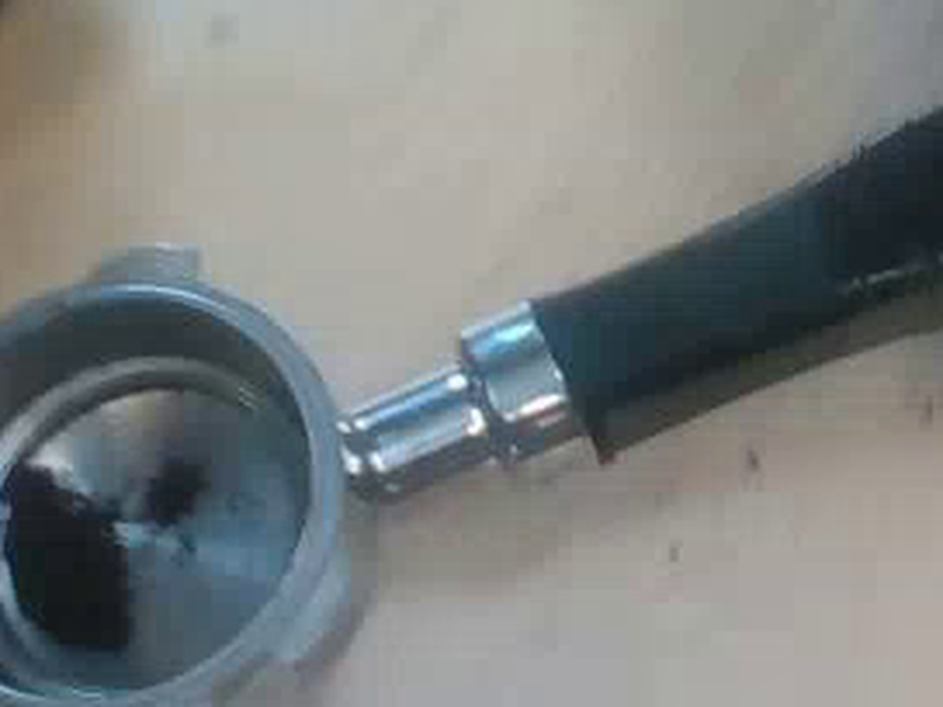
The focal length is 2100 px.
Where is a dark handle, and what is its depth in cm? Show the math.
Position in the image: (892, 247)
Opposite edges: (755, 205), (828, 358)
Span in the image = sqrt((828 - 755)**2 + (358 - 205)**2) = 170 px
True span ~ 2.4 cm
Depth = focal length * true span / span in the image = 2100 * 2.4 / 170 = 29.6 cm
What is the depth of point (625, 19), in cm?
39.2
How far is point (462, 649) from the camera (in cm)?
31.7
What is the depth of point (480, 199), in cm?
36.5
